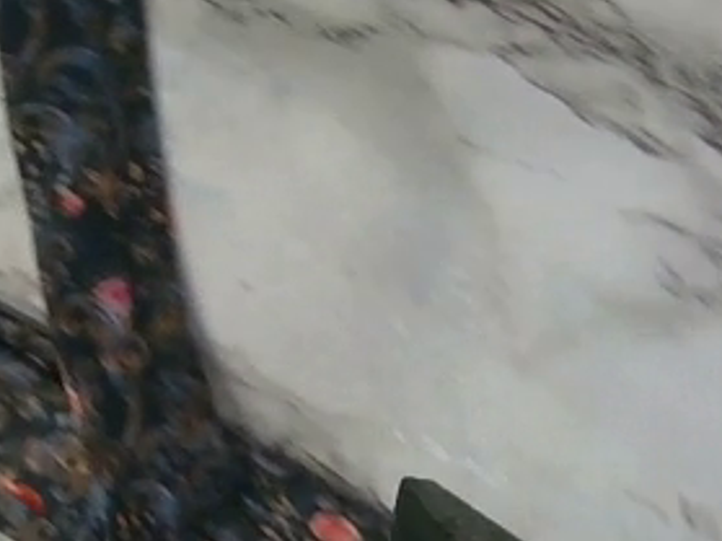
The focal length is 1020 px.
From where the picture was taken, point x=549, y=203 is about 22 centimetres away.
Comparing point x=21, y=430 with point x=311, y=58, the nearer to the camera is point x=311, y=58.
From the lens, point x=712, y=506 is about 24 centimetres away.
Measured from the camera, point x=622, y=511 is 24 centimetres away.
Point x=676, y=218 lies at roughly 22 centimetres from the camera.
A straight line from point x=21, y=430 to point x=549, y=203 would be 14 centimetres long.
